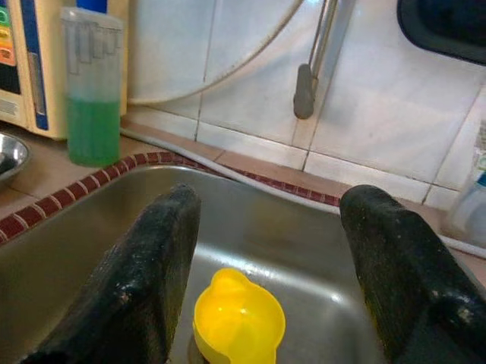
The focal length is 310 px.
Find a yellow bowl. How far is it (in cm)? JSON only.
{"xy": [238, 324], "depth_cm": 38.4}
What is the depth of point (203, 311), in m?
0.373
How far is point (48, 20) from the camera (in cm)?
32.2
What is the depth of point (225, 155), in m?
0.499
